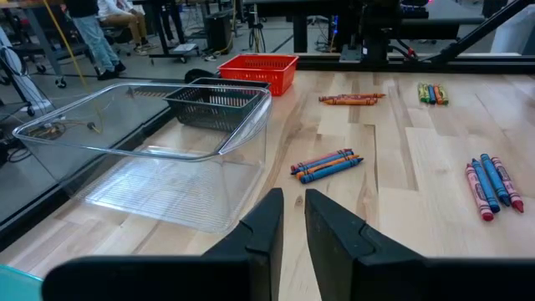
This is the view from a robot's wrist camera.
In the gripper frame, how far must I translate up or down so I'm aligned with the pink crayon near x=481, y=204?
Down by 86 millimeters.
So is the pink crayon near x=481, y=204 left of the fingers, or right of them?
Right.
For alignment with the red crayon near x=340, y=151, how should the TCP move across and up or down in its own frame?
Right by 85 millimeters, then down by 68 millimeters.
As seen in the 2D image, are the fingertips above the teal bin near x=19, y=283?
Yes.
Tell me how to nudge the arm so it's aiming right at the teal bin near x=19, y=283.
Left by 189 millimeters, then down by 98 millimeters.
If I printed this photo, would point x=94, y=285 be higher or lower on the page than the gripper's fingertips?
Lower.
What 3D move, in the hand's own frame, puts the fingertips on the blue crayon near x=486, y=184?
Right by 226 millimeters, then down by 77 millimeters, then forward by 168 millimeters.
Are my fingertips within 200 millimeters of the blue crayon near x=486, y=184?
No.
